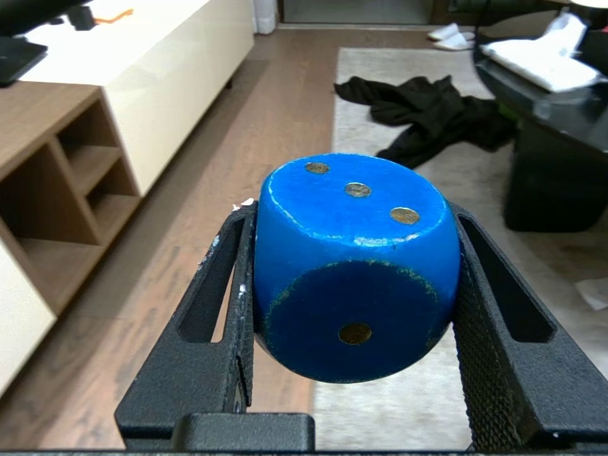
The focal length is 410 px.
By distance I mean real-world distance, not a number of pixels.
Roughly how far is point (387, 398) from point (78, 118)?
0.844 m

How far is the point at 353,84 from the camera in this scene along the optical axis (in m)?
1.696

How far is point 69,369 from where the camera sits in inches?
32.87

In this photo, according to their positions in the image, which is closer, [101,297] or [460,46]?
[101,297]

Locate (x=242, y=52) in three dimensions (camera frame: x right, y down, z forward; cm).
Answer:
(-25.7, -72.3, 172.9)

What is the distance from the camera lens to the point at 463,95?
5.180 feet

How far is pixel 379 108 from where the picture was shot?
1551 mm

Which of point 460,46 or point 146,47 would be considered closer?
point 146,47

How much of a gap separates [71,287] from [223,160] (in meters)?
0.680

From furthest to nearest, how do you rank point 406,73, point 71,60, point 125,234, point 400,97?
point 406,73
point 400,97
point 125,234
point 71,60

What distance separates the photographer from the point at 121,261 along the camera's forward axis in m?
1.049

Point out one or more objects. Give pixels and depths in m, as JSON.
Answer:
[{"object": "brown wood floor", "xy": [263, 126], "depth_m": 1.555}]

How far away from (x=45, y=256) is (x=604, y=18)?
1.225m

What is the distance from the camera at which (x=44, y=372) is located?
2.727ft

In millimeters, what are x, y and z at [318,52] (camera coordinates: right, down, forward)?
(72, -899, 2145)

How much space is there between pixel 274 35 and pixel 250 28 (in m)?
0.578

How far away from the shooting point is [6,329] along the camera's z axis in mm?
689

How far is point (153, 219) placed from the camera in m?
1.167
